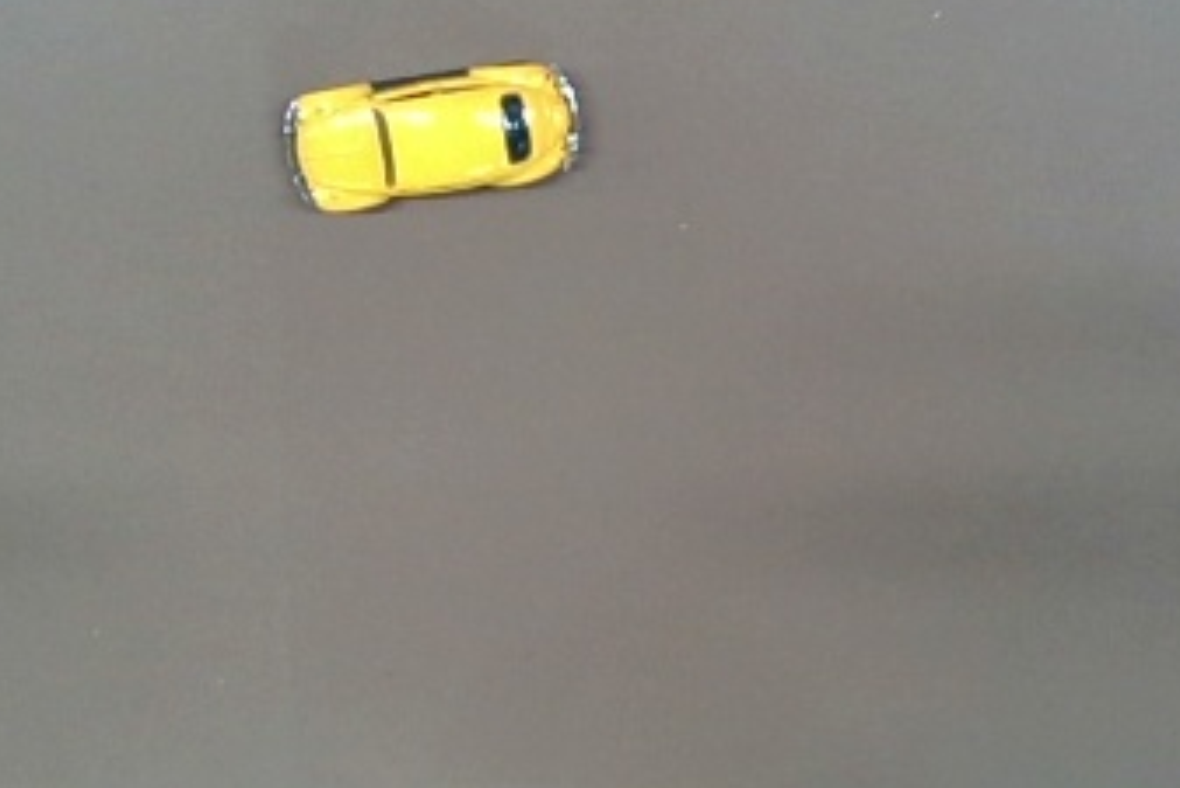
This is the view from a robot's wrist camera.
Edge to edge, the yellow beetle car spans 0.046 meters.
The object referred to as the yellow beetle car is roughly 0.113 meters long.
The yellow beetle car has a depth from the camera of 0.506 meters.
